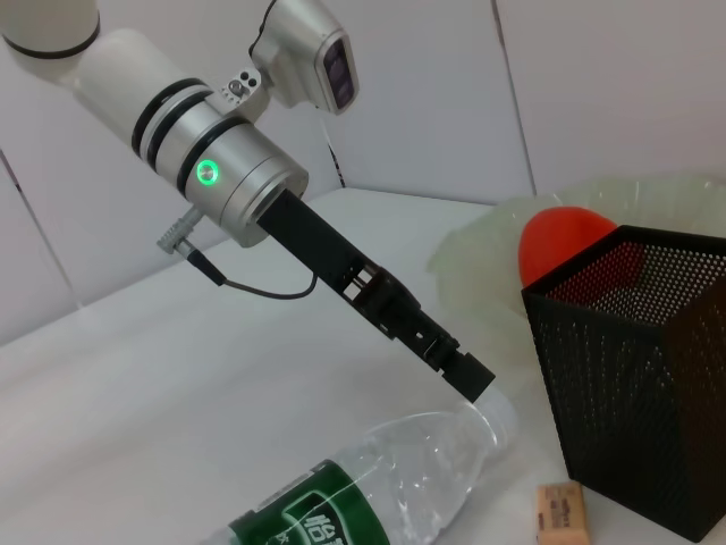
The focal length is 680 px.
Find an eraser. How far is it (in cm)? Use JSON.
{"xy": [560, 502], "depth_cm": 32.3}
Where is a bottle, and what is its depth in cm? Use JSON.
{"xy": [391, 488], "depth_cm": 32.0}
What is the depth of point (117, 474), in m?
0.487
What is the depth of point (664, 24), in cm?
49.5
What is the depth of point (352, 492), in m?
0.310
